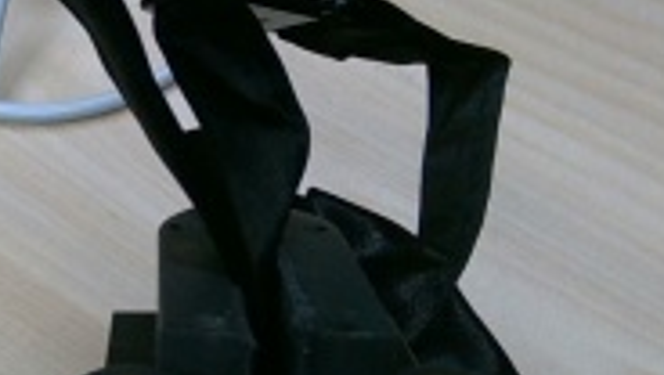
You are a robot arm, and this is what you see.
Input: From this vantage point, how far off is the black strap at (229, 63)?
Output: 9.1 centimetres
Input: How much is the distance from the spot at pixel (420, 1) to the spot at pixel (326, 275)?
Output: 18.6 centimetres
